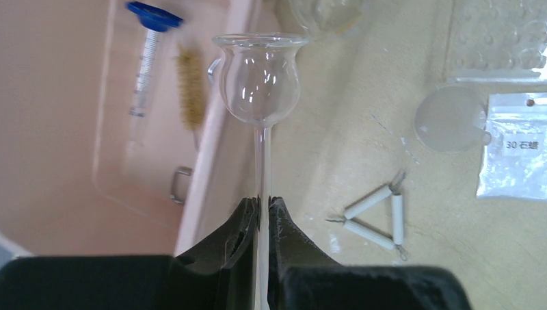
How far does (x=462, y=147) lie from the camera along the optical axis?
265 mm

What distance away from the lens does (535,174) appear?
0.249 m

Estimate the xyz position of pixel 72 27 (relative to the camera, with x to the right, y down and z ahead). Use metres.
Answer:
(-0.187, -0.119, 0.275)

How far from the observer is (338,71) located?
0.285 metres

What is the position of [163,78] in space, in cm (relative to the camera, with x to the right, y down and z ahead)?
(-12.7, -8.8, 33.9)

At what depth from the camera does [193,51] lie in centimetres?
31.7

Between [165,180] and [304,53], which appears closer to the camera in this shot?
[304,53]

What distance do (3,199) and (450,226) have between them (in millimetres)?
429

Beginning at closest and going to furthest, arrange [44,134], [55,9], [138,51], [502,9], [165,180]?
[502,9] < [55,9] < [44,134] < [138,51] < [165,180]

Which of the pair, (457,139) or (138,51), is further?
(138,51)

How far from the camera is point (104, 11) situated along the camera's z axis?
0.966 ft

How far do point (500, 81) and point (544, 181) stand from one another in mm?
96

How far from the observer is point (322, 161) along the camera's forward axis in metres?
0.311

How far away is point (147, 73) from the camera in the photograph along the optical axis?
0.336m

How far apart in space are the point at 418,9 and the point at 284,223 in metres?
0.243

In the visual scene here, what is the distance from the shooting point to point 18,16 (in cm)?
23.6

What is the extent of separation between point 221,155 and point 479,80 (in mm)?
228

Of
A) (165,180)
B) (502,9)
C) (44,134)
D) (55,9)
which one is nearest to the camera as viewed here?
(502,9)

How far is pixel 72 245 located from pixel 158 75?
196 mm

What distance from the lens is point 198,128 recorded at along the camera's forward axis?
1.105 ft

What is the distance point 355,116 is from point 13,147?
12.58 inches

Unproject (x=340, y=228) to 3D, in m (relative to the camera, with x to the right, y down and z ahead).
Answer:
(0.074, 0.081, 0.322)

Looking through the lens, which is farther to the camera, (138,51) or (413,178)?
(138,51)
